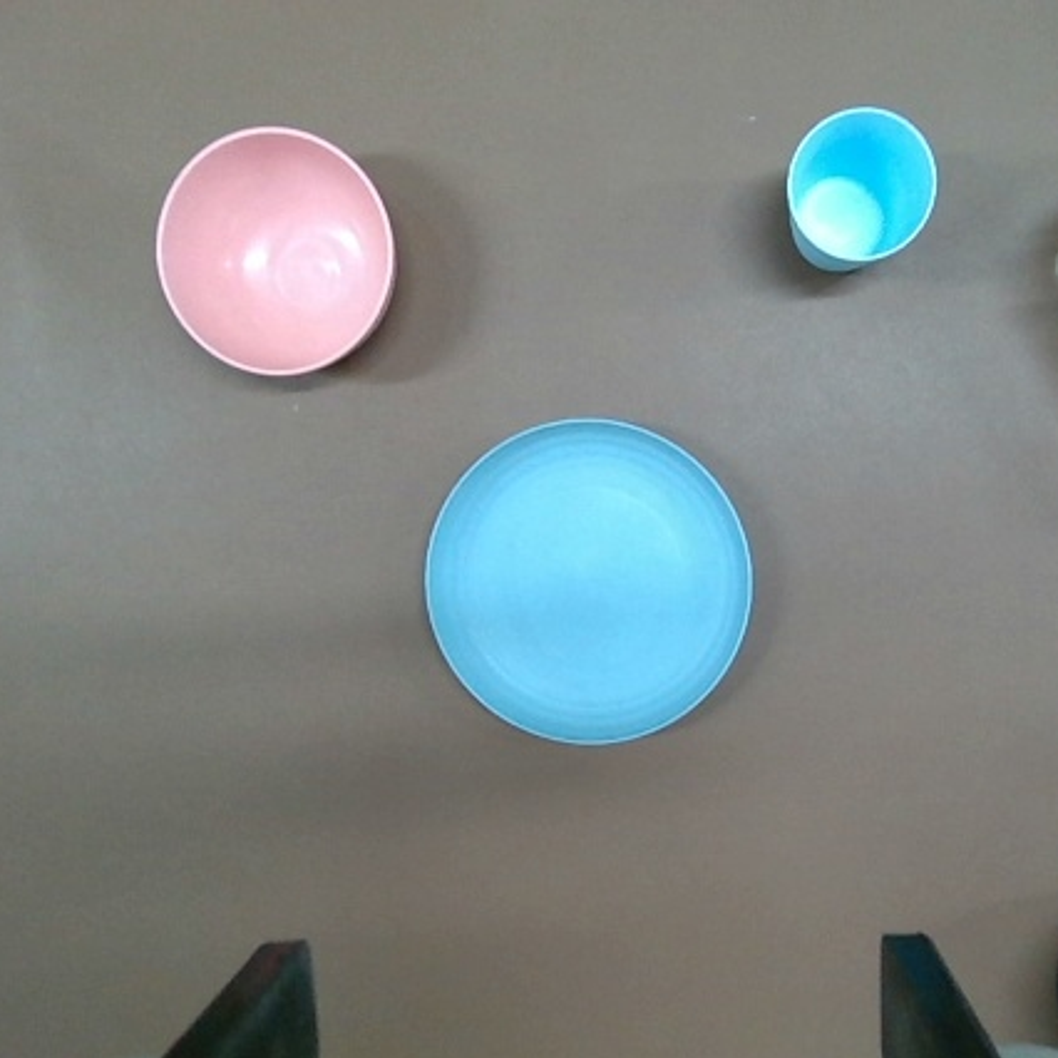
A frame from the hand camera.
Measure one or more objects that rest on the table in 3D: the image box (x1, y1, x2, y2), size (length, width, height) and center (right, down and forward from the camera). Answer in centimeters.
1. blue cup: [787, 107, 936, 273], [7.6, 7.2, 6.9], [17.9, -18.8, 53.2] cm
2. pink bowl: [156, 127, 395, 375], [13.3, 12.3, 4.6], [-14.3, -16.0, 60.6] cm

